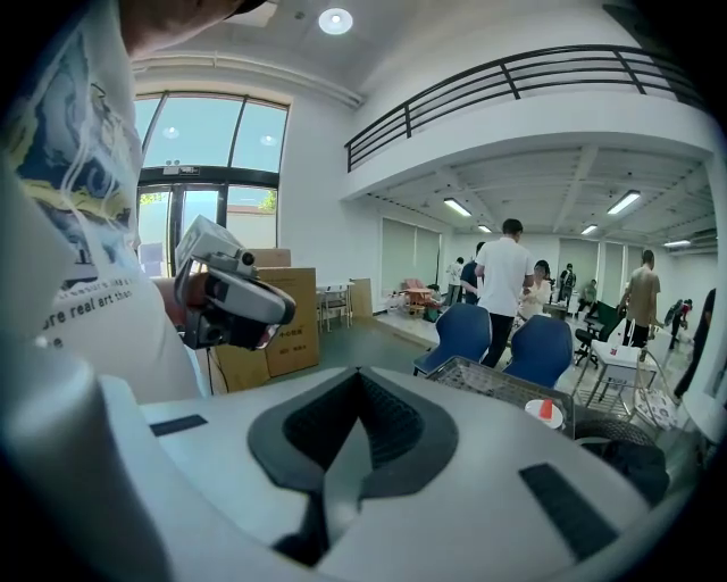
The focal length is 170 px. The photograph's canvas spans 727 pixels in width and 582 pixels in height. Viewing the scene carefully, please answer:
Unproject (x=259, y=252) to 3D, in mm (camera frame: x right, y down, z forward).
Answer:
(-1299, -474, 1962)

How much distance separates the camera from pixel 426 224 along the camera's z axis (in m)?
4.839

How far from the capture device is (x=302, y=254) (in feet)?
10.029

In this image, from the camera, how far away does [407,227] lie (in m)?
4.507

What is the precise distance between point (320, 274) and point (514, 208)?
179.35 inches

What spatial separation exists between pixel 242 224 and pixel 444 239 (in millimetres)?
5712

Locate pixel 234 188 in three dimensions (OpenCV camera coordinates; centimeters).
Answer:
(-223.2, -178.5, 233.4)

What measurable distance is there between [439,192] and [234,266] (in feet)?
12.569

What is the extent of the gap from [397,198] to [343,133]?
186.8cm

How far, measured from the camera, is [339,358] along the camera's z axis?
201.8 centimetres

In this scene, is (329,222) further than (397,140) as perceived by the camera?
Yes

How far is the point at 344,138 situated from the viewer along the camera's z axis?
2.956m

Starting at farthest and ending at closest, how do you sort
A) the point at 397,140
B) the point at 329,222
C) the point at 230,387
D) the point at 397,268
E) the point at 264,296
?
the point at 397,268, the point at 329,222, the point at 397,140, the point at 230,387, the point at 264,296

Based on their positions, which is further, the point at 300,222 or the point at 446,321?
the point at 300,222

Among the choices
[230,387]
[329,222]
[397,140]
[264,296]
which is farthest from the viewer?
[329,222]

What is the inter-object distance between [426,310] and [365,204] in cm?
289.7

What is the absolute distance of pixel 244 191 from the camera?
244.8cm

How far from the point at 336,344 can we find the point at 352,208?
273.6cm

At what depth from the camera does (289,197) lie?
106.35 inches

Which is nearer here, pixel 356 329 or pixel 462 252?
pixel 356 329

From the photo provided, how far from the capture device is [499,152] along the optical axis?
1.305 meters

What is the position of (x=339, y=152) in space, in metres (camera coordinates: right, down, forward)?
(-0.484, -2.826, 2.976)

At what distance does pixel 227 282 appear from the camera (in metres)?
0.144
